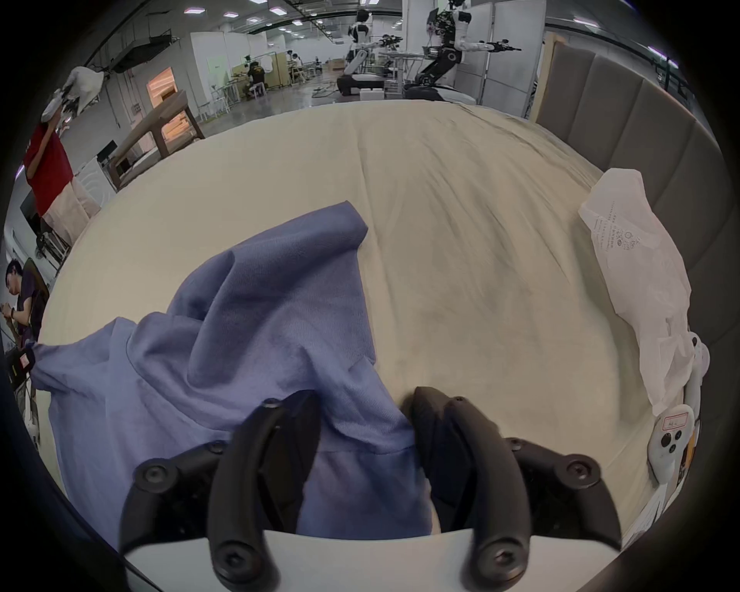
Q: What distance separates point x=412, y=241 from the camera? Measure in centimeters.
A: 14.9
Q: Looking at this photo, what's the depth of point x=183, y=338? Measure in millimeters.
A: 118
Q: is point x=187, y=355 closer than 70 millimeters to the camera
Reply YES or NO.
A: NO
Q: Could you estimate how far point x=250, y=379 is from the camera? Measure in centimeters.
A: 11.8
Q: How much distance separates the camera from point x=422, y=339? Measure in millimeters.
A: 115
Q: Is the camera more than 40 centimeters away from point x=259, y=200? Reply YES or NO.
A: NO
